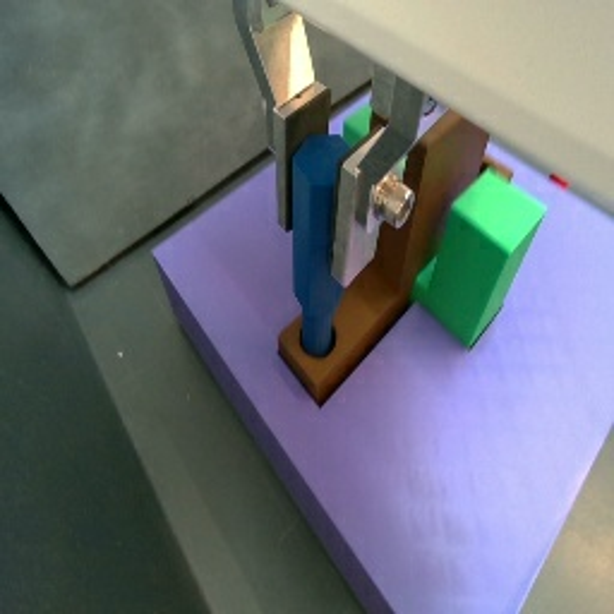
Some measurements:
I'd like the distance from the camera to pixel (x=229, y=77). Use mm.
342 millimetres, roughly.

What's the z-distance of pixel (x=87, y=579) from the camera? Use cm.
It's roughly 13.8 centimetres from the lens.

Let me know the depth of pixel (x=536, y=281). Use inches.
The camera is 8.5 inches from pixel (x=536, y=281).

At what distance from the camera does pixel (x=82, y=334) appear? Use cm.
Roughly 27.5 centimetres from the viewpoint.

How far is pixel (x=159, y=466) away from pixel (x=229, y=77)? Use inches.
It's about 10.2 inches.

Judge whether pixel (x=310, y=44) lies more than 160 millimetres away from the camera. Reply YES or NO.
YES

